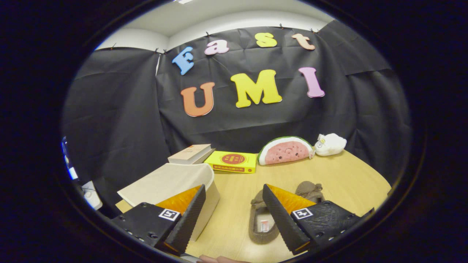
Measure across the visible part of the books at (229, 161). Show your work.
True span ≈ 25.7 cm
Opposite edges: (205, 160), (256, 164)
Apparent span = √((256 - 205)² + (164 - 160)²) = 51 px
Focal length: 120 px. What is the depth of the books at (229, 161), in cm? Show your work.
Depth = focal length · true span / apparent span = 120 · 25.7 / 51 = 60.5 cm
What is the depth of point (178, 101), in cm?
98.1
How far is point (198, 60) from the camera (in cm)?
88.3
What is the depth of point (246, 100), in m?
0.868
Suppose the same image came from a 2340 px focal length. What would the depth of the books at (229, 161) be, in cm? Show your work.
Depth = focal length · true span / apparent span = 2340 · 25.7 / 51 = 1179.2 cm
